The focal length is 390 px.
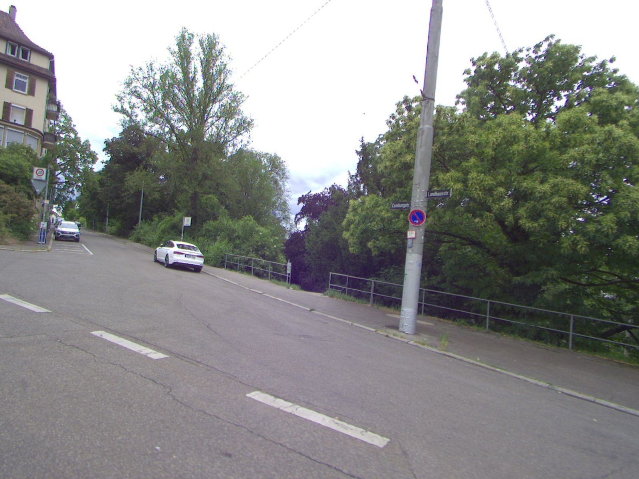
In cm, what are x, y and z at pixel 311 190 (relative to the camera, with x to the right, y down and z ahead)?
(-111, -602, 5092)

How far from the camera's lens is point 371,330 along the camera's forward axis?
1033 centimetres

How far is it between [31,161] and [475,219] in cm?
3246

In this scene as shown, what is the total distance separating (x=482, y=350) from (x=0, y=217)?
21361mm

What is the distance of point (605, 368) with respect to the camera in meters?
8.97

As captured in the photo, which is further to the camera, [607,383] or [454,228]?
[454,228]

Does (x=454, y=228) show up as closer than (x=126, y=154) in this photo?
Yes

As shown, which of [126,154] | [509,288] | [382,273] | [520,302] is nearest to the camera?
[520,302]

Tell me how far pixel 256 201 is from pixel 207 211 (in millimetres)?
5472

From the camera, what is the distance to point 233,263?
23.4 meters

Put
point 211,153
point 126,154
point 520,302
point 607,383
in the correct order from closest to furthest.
point 607,383
point 520,302
point 211,153
point 126,154

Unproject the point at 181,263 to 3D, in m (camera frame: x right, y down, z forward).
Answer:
(-6.85, 1.16, 19.15)

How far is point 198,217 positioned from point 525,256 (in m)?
28.8

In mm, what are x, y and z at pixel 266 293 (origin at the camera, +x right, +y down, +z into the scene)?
(-2091, 2004, 15135)

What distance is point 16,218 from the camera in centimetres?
2061

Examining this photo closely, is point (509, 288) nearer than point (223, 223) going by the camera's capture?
Yes

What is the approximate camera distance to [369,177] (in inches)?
834

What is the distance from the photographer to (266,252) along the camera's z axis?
950 inches

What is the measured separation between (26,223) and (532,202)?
2769cm

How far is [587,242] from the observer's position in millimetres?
10037

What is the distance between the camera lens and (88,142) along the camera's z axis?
62.4 meters

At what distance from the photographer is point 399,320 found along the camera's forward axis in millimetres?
12024

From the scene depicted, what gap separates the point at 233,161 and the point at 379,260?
19.4 metres
